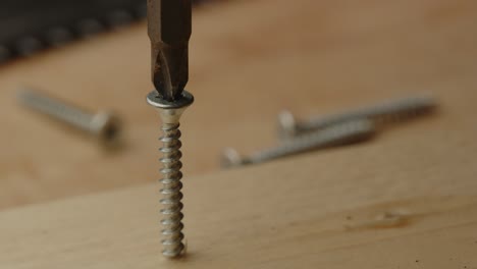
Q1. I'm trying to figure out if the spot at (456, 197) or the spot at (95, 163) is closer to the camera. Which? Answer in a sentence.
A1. Depth-wise, of the spot at (456, 197) and the spot at (95, 163), the nearer is the spot at (456, 197).

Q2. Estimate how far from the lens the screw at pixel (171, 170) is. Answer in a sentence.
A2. The estimated depth of the screw at pixel (171, 170) from the camera is 6.8 inches.

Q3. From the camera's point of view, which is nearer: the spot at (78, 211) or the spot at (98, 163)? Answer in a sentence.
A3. Between the spot at (78, 211) and the spot at (98, 163), the one closer to the camera is the spot at (78, 211).

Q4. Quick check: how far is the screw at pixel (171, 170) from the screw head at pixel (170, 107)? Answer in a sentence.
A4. The straight-line distance between the screw at pixel (171, 170) and the screw head at pixel (170, 107) is 0.5 inches.

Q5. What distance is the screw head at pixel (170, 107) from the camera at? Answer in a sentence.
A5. From where the picture was taken, the screw head at pixel (170, 107) is about 6.5 inches away.

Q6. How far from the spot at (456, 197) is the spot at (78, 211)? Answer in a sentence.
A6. The spot at (456, 197) lies at a distance from the spot at (78, 211) of about 2.5 inches.

